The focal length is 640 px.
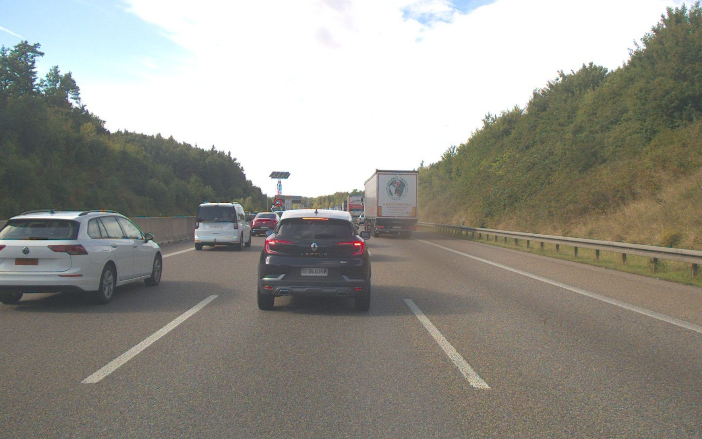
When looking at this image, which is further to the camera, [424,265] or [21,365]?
[424,265]

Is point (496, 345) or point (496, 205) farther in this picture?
point (496, 205)

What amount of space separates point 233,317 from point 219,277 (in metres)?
5.97

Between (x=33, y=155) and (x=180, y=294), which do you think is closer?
(x=180, y=294)

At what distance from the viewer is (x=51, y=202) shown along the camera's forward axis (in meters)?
66.6

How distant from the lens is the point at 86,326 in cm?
864

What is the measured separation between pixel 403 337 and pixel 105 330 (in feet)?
12.5

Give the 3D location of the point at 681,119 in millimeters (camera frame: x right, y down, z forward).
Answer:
(19607, -5629, 37878)

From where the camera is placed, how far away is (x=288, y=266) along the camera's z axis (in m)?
9.43

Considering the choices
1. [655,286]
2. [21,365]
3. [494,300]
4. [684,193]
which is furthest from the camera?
[684,193]

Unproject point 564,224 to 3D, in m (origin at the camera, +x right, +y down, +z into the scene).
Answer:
(11.73, 0.24, 35.17)

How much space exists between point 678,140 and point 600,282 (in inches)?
909

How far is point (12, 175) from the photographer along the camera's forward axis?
6133 cm

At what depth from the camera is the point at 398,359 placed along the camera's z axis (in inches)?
268

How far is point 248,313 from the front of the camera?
9849 millimetres

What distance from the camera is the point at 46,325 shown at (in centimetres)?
867

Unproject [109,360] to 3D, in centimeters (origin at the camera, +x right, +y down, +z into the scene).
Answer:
(-247, 137, 661)

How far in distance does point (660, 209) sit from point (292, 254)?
2201 centimetres

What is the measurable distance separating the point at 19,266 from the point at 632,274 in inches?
565

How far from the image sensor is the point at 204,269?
17261mm

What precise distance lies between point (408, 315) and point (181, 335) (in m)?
3.54

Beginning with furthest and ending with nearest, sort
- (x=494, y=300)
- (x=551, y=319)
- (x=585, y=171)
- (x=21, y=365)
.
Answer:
(x=585, y=171), (x=494, y=300), (x=551, y=319), (x=21, y=365)

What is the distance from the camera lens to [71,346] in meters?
7.16
